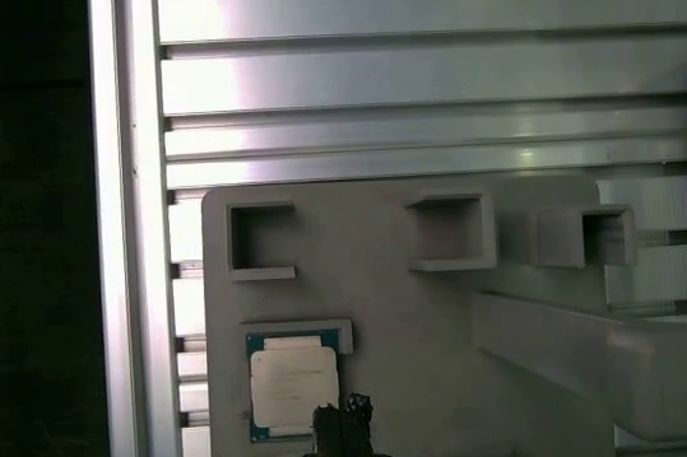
> Edge to edge, how wide is the grey plastic block near [576, 236] (centimeters)?
2.8 centimetres.
> If I'm looking through this camera, how far away is the grey plastic block near [576, 236]?
[1] 79.5 centimetres
[2] 35.4 centimetres
[3] 53.0 centimetres
[4] 23.6 centimetres
4
